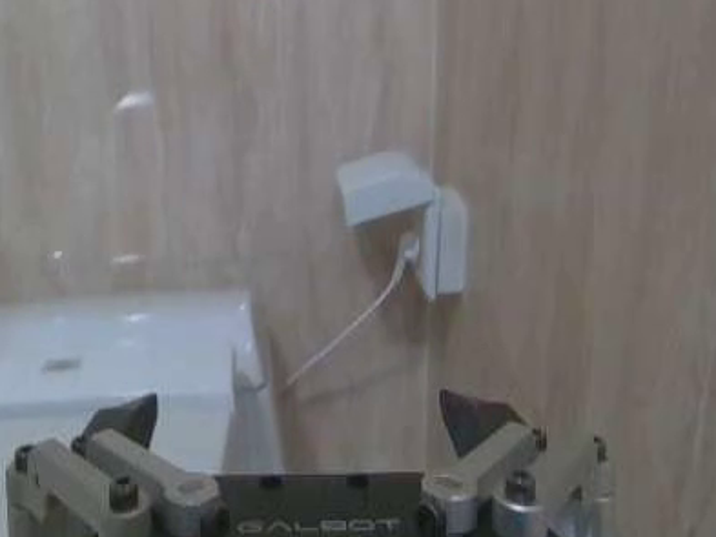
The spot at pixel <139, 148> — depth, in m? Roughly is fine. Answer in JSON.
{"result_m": 0.82}
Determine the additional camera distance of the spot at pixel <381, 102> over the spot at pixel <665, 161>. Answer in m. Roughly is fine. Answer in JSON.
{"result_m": 0.42}
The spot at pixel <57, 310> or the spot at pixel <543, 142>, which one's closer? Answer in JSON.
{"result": "spot at pixel <543, 142>"}
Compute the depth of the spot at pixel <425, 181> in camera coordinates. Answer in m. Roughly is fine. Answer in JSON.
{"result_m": 0.75}
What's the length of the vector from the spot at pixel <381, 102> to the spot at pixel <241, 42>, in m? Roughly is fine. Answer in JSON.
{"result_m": 0.21}
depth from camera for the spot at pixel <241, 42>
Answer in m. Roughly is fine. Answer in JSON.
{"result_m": 0.81}
